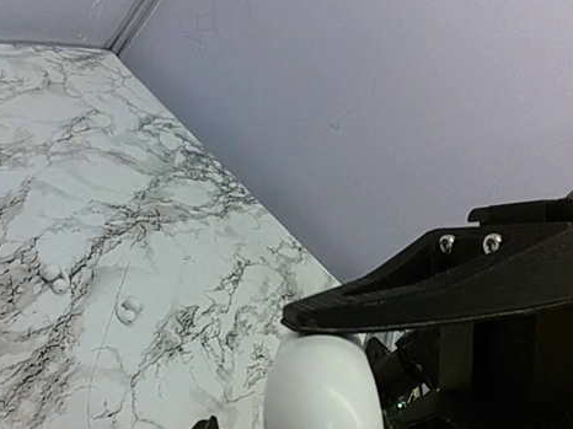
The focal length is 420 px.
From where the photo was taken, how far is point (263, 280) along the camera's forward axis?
551mm

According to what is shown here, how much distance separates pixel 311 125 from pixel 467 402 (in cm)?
61.3

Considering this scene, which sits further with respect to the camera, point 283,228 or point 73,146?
point 283,228

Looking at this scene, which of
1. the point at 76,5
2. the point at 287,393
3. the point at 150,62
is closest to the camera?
the point at 287,393

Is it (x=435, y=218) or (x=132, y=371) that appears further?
(x=435, y=218)

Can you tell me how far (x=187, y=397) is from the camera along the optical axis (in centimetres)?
33.7

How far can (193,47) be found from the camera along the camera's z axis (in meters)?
0.733

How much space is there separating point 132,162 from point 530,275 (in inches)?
20.58

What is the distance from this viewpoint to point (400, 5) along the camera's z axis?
605 mm

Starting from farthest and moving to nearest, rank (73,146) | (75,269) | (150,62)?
(150,62), (73,146), (75,269)

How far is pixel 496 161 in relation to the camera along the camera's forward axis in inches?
24.33

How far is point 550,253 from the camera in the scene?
0.295ft

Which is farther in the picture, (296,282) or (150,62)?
(150,62)

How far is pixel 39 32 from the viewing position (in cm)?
57.1

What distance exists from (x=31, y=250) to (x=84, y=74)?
15.33 inches

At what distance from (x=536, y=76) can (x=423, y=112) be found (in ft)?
0.668

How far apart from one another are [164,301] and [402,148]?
1.493 feet

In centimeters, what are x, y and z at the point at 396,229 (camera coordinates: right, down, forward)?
(19.0, 2.5, 69.9)

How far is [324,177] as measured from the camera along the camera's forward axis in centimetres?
71.6

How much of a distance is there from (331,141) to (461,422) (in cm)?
61.2

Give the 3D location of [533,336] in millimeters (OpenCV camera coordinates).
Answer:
(79, 39, 114)

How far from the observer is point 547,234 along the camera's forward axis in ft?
0.305

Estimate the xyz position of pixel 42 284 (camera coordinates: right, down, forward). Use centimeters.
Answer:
(-21.1, 5.9, 31.3)
